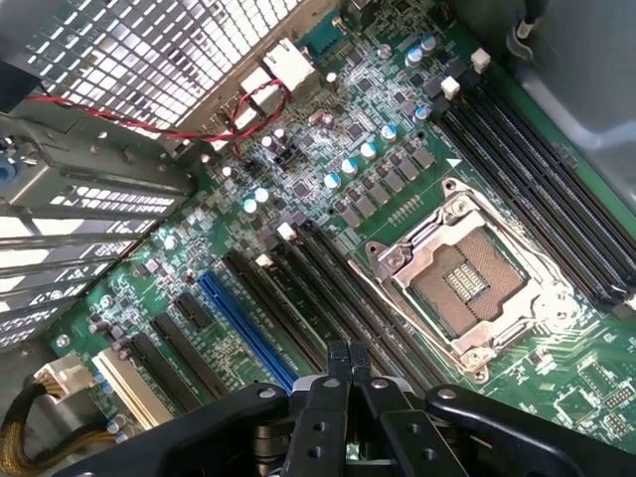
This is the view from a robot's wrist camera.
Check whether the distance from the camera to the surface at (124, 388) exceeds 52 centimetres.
no

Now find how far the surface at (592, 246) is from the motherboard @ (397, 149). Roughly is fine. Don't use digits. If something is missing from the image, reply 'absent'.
twelve centimetres

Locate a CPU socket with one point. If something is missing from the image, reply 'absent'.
(467, 283)

